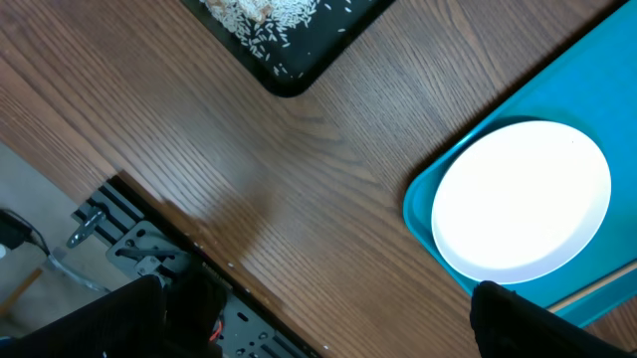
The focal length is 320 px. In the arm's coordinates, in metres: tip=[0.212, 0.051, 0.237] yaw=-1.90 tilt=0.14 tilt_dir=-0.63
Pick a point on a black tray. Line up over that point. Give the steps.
Black tray: pixel (317, 40)
Where the gripper would land: (309, 136)
Offset right in the picture ~ 0.007 m
Offset up in the picture ~ 0.091 m
Picture right, in the arm's axes = (cos(yaw), sin(yaw)) = (cos(-1.90), sin(-1.90)) = (-0.323, -0.946)
Picture up, in the arm's axes = (-sin(yaw), cos(yaw)) = (0.946, -0.323)
Move = offset right * picture right + offset up * picture up = 0.007 * (-0.323, -0.946) + 0.091 * (0.946, -0.323) = (0.084, -0.036) m
New position = tip + move = (0.212, 0.051) + (0.084, -0.036) = (0.296, 0.015) m
Length of the move = sqrt(0.084**2 + (-0.036)**2) = 0.091 m
Lined up to begin with (within 0.02 m)? 0.091 >= 0.02, so no
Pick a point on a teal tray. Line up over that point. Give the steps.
Teal tray: pixel (580, 94)
Where the gripper would land: (309, 136)
Offset right in the picture ~ 0.272 m
Offset up in the picture ~ 0.045 m
Picture right, in the arm's axes = (cos(yaw), sin(yaw)) = (cos(-1.90), sin(-1.90)) = (-0.323, -0.946)
Picture up, in the arm's axes = (-sin(yaw), cos(yaw)) = (0.946, -0.323)
Move = offset right * picture right + offset up * picture up = 0.272 * (-0.323, -0.946) + 0.045 * (0.946, -0.323) = (-0.045, -0.272) m
New position = tip + move = (0.212, 0.051) + (-0.045, -0.272) = (0.167, -0.221) m
Length of the move = sqrt((-0.045)**2 + (-0.272)**2) = 0.276 m
Lined up to begin with (within 0.02 m)? 0.276 >= 0.02, so no
